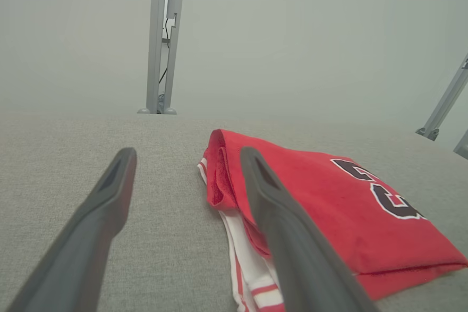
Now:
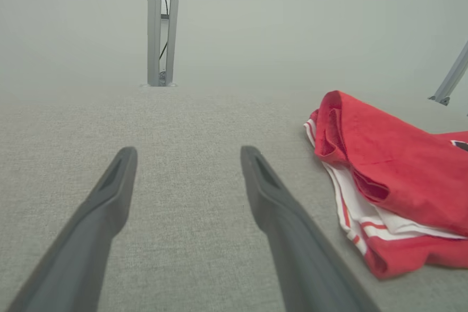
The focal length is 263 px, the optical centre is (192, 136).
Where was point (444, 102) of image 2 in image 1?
[433, 134]
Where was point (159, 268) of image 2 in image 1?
[146, 294]
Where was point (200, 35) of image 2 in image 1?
[198, 64]
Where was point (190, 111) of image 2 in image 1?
[185, 141]
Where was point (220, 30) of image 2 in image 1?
[217, 61]
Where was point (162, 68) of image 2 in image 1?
[161, 91]
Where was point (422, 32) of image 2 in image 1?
[409, 67]
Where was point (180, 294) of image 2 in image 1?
out of view
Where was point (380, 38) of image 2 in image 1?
[369, 72]
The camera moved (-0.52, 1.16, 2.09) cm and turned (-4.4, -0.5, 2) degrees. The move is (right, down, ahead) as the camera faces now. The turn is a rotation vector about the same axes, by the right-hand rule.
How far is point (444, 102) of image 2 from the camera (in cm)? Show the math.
Same point in image 1: (433, 134)
Lens distortion: too large to triangulate
Depth ≈ 93.5 cm
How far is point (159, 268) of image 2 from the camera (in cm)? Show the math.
Same point in image 1: (146, 294)
Lens distortion: small
Corrected for the turn = (146, 294) rotated by (4.4, 0.5, -2) degrees = (155, 269)
Disparity in x = 155 - 159 = -4 px, too small to triangulate
Depth ≈ 16.8 cm
